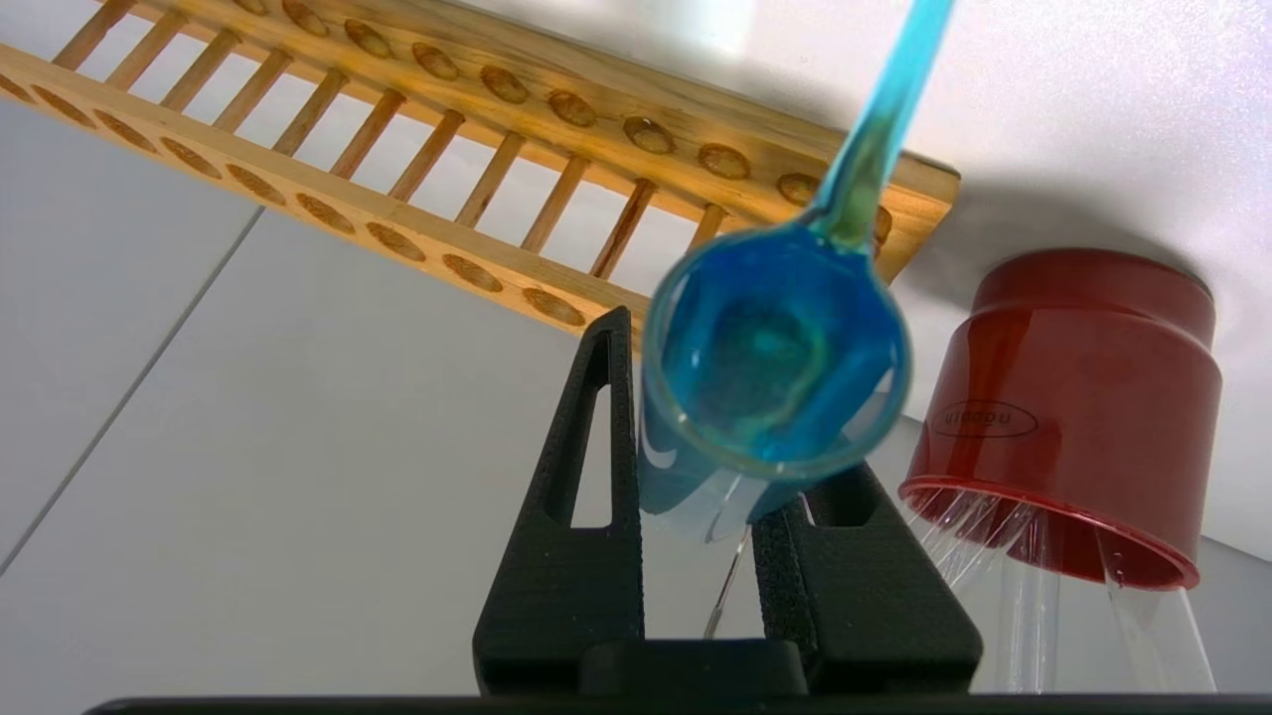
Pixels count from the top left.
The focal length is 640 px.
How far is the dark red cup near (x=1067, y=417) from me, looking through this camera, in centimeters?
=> 18 cm, roughly.
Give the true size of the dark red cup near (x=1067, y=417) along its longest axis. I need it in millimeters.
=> That's around 115 mm.
